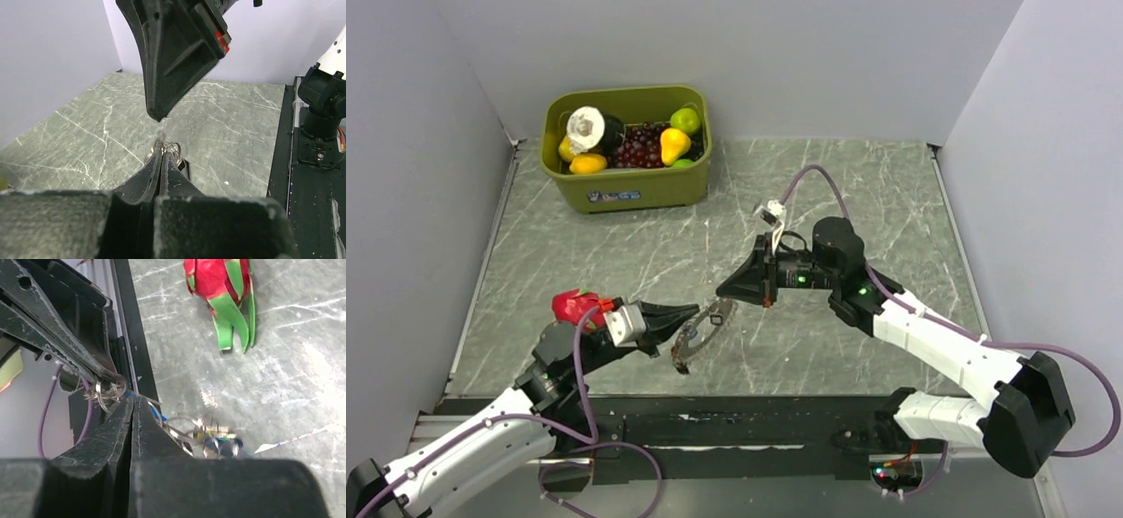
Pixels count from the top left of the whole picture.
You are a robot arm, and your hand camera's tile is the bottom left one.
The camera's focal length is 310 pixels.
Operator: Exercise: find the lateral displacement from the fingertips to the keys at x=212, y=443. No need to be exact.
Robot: right by 8 cm
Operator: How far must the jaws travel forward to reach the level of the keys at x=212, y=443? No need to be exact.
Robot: approx. 8 cm
